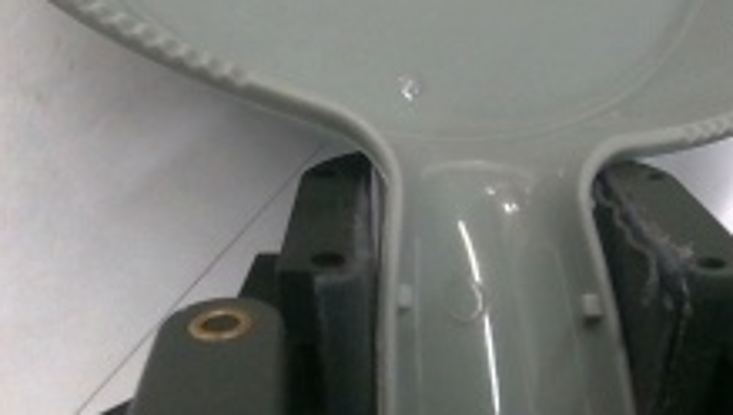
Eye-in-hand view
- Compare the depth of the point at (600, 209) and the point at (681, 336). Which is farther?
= point at (600, 209)
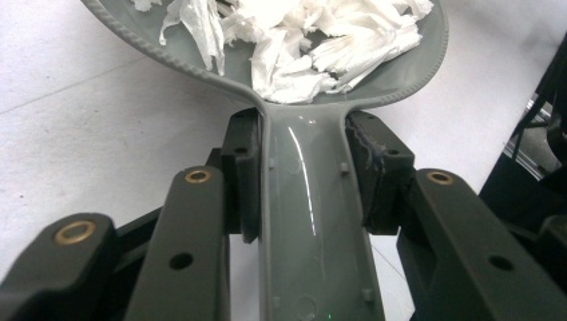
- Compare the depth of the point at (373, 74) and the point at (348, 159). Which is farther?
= point at (373, 74)
